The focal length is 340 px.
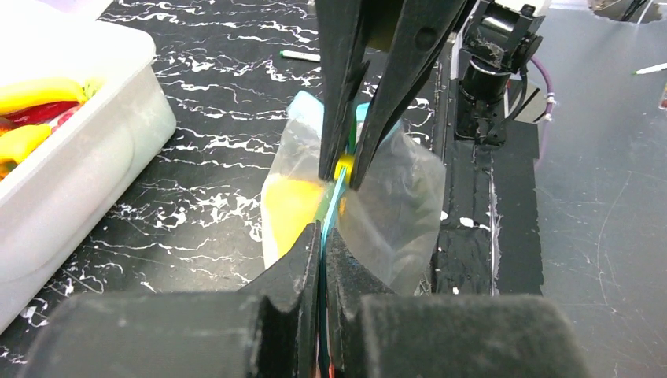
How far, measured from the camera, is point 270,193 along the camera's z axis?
20.7cm

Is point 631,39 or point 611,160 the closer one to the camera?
point 611,160

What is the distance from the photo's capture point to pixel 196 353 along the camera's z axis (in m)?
0.031

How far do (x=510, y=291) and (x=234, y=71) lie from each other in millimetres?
534

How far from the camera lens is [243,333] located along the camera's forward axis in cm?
4.1

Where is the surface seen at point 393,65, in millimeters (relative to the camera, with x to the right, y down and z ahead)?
(26, -49, 133)

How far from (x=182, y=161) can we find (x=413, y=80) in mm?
437

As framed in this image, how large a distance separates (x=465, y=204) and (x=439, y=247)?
2.85 inches

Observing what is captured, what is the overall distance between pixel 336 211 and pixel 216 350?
12.1 cm

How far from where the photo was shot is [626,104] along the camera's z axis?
503 millimetres

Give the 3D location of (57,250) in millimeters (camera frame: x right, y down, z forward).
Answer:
(-319, 68, 398)

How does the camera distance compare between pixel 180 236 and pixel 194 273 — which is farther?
pixel 180 236

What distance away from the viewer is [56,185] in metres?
0.362

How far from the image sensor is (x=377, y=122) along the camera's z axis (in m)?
0.148

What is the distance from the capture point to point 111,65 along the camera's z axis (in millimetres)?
491

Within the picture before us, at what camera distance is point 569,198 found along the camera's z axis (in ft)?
1.409

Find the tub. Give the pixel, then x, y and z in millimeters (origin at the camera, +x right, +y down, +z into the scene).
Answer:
[86,157], at (-274, -39, 383)

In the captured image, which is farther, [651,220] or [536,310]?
[651,220]
